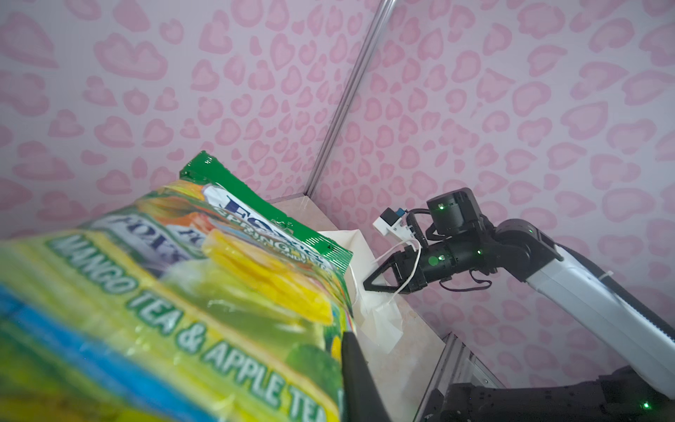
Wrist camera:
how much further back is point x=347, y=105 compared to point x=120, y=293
about 78.8 cm
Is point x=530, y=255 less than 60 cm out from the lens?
yep
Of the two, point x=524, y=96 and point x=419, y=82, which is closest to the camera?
point x=524, y=96
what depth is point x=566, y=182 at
about 55.3 cm
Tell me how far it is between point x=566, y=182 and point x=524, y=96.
about 21.5 cm
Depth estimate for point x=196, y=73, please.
about 49.7 cm
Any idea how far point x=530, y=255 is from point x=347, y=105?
about 69.9 cm
